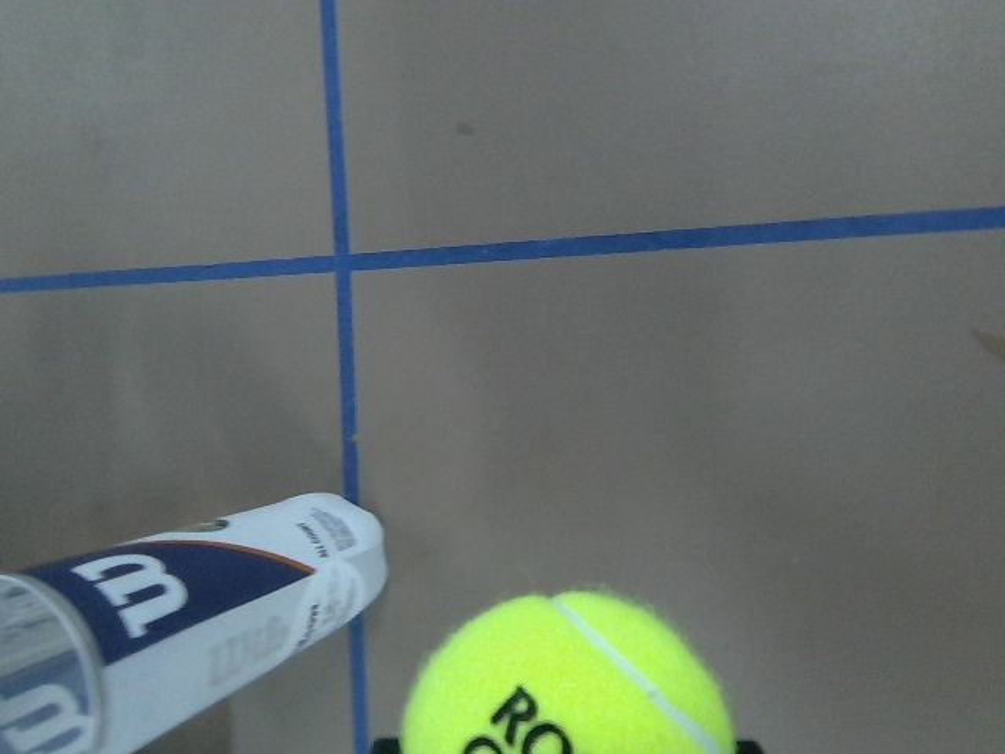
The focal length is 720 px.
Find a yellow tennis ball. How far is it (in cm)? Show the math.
Pixel: (573, 671)
Opposite edges: (421, 673), (707, 673)
Size in the image = 707 − 421 = 286 px
Real size ≈ 5.4 cm
Distance = focal length × real size / size in the image = 720 × 5.4 / 286 = 13.6 cm
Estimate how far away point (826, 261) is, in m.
0.352
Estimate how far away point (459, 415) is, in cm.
41.0
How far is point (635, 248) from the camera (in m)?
0.378
